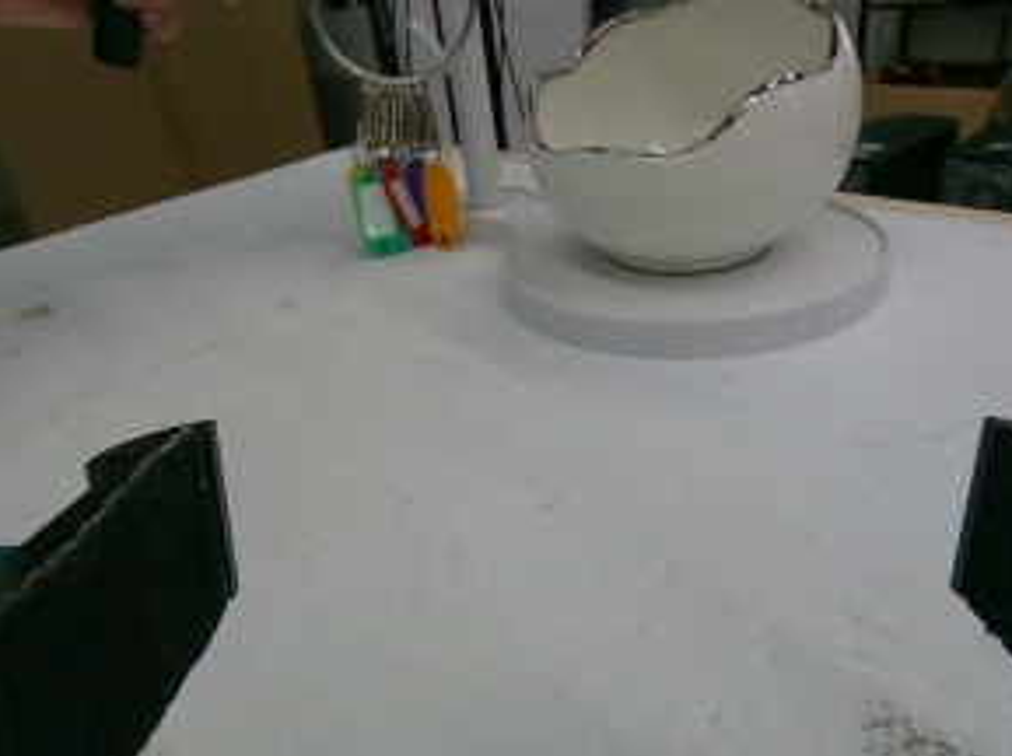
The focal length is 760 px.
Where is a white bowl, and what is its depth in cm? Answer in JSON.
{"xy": [667, 166], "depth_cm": 26.8}
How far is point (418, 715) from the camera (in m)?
0.164
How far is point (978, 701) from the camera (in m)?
0.149
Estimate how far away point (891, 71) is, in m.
2.726
